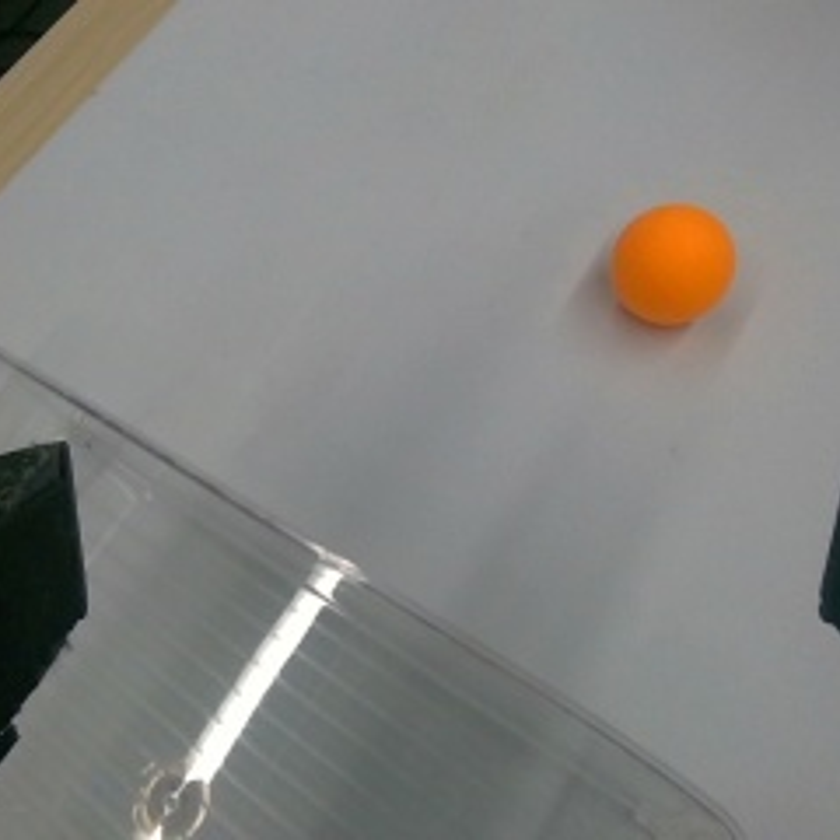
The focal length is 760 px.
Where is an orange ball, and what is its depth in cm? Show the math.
Pixel: (677, 246)
Edge pixels: (614, 264), (733, 264)
Apparent size = 733 − 614 = 119 px
Actual size ≈ 3.8 cm
Depth = focal length × actual size / apparent size = 760 × 3.8 / 119 = 24.3 cm
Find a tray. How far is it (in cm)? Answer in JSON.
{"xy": [257, 705], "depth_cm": 24.4}
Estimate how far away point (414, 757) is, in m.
0.230
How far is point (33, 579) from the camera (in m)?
0.078
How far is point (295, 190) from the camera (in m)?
0.338
